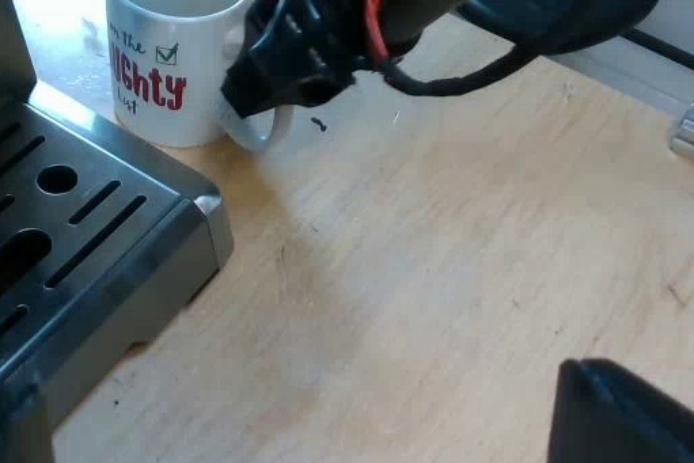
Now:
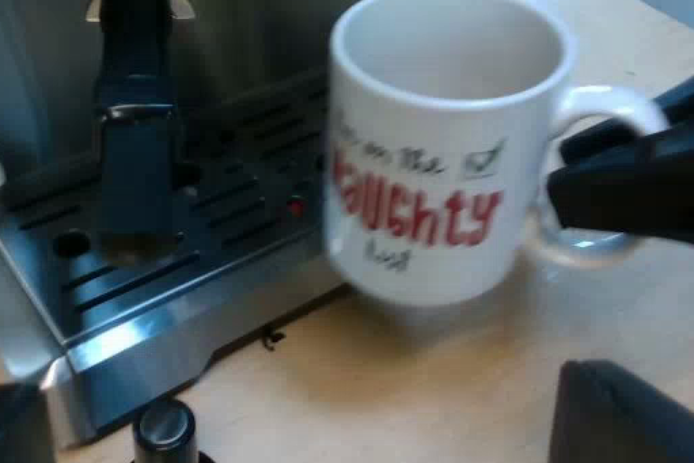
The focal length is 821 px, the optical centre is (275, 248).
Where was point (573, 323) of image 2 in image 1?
[302, 398]
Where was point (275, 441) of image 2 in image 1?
out of view
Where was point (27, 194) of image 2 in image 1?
out of view
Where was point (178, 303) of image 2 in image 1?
out of view
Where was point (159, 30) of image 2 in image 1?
out of view
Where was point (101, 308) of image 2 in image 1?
out of view
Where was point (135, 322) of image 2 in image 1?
out of view
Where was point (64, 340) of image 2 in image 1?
out of view
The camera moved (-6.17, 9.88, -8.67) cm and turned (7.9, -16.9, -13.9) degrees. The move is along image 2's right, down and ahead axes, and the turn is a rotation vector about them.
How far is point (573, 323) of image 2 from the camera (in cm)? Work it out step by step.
Same point in image 1: (302, 398)
Lens distortion: small
Corrected for the turn = (302, 398) rotated by (-7.9, 16.9, 13.9) degrees = (502, 562)
Parallax in y = 562 − 323 = 239 px
Pixels from centre = 562 − 248 = 314 px
Depth = (focal length × move down − pixels from centre × move ahead) / parallax = (821 × 9.88 − 314 × (-8.67)) / 239 = (8111.48 − (-2722.38)) / 239 = 10833.86 / 239 = 45.3 cm
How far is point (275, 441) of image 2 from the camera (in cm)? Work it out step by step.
Same point in image 1: out of view, so can't triangulate
Depth ≈ 39.2 cm
